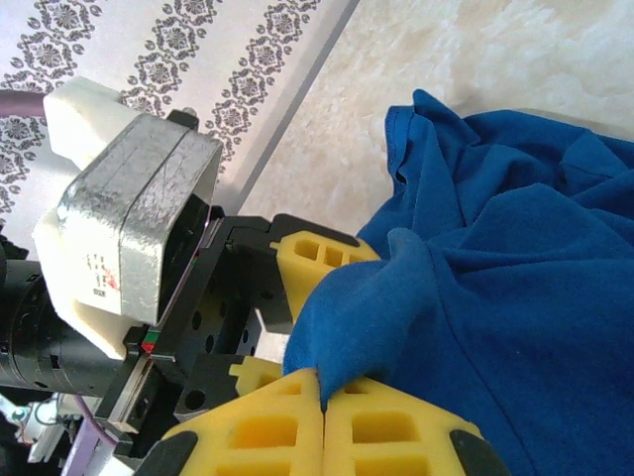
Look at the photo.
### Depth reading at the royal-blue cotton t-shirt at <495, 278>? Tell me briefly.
The camera is 6.4 in from the royal-blue cotton t-shirt at <495, 278>.

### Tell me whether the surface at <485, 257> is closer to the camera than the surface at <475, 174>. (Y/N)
Y.

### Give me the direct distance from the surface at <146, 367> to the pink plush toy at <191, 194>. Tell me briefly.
This photo doesn't show any pink plush toy.

